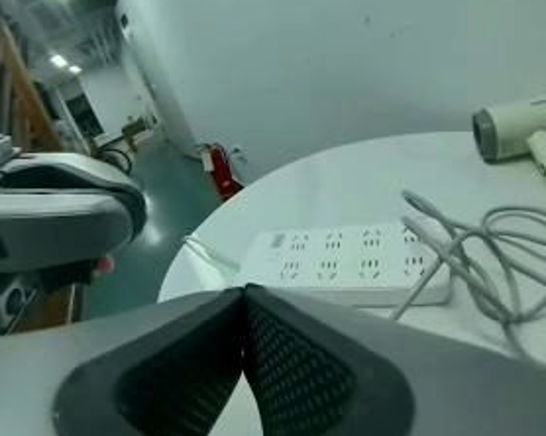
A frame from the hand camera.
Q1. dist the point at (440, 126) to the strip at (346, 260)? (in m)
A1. They're about 0.4 metres apart.

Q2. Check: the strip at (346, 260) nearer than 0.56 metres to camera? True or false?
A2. True

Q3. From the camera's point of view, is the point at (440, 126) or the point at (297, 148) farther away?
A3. That would be the point at (297, 148).

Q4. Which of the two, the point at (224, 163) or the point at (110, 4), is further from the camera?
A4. The point at (110, 4) sits farther back.

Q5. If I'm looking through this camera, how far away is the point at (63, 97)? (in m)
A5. The depth is 3.4 metres.

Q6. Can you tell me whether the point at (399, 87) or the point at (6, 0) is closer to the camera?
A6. The point at (399, 87).

